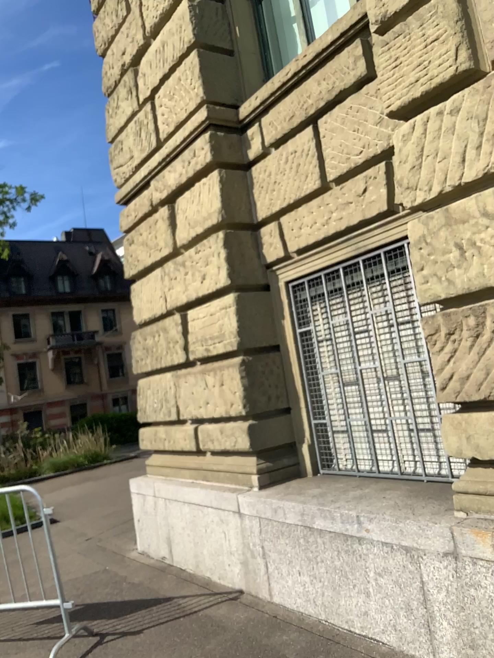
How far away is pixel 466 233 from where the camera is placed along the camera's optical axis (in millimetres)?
2572

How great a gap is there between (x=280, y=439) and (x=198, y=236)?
1.79m

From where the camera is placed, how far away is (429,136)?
275cm

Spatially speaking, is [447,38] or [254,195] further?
[254,195]

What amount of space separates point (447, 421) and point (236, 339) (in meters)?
1.96

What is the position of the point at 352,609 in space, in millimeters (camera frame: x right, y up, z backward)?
(600, -1619, -3119)

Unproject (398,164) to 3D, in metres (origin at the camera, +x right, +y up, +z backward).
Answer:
(0.80, 0.83, -2.91)

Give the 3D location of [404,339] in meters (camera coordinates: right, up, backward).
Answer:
(1.03, -0.11, -3.62)

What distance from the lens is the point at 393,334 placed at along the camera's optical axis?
368cm

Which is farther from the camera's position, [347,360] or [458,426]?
[347,360]

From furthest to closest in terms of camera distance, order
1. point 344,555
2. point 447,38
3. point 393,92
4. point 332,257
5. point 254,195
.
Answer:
point 254,195 > point 332,257 > point 344,555 > point 393,92 > point 447,38

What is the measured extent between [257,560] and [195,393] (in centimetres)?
144

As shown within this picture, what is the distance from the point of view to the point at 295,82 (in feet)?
13.1

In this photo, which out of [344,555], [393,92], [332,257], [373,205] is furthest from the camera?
[332,257]

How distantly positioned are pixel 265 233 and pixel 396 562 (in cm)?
253

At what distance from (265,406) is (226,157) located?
2.00 meters

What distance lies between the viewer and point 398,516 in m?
2.87

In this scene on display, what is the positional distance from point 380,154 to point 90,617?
3782mm

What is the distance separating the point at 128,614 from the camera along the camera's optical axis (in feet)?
13.2

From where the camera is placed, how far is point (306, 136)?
12.9 ft

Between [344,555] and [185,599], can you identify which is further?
[185,599]

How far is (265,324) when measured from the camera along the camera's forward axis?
172 inches

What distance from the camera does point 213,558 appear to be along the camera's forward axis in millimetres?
4184
